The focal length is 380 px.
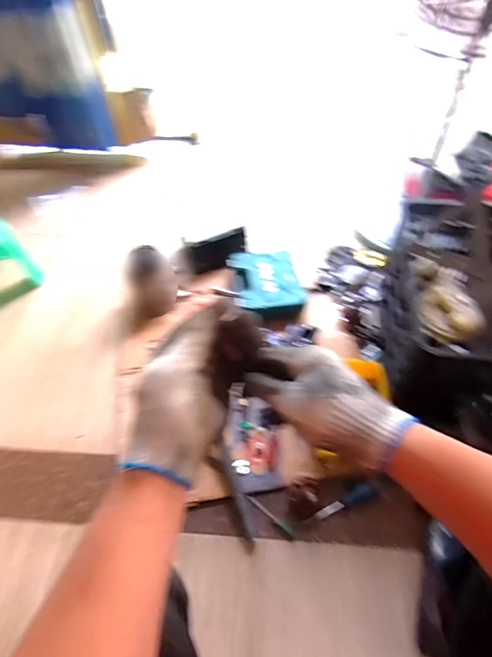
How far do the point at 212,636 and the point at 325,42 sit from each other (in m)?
1.822

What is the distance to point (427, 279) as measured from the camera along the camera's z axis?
3.667 feet

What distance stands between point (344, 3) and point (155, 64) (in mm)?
804

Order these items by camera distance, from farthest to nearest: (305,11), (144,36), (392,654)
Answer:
(144,36), (305,11), (392,654)

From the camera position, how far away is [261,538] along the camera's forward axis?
76.8cm

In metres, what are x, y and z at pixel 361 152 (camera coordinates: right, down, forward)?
(0.488, -0.742, 1.604)

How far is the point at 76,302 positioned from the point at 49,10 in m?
0.969

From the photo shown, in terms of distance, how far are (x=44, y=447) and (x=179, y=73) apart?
160.2cm

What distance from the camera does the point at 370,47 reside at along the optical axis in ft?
4.330

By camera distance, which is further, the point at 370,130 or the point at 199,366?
the point at 370,130

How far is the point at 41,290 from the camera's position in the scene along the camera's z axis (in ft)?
4.216

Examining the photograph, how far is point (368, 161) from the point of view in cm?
160.3

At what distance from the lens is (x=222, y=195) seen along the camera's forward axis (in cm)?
203.1

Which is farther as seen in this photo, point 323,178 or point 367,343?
point 323,178

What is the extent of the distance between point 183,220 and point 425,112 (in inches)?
49.82

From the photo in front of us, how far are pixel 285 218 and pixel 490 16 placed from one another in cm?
119.0

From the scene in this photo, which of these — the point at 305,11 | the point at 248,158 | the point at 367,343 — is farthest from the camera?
the point at 248,158

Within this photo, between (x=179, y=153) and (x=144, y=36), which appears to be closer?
(x=144, y=36)

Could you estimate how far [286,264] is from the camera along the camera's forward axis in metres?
1.201

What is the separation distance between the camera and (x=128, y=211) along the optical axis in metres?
2.112

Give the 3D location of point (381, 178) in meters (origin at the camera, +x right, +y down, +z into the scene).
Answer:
(0.575, -0.635, 1.602)

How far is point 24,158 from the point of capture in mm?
2049

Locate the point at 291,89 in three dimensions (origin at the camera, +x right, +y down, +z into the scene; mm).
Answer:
(192, -1008, 1601)
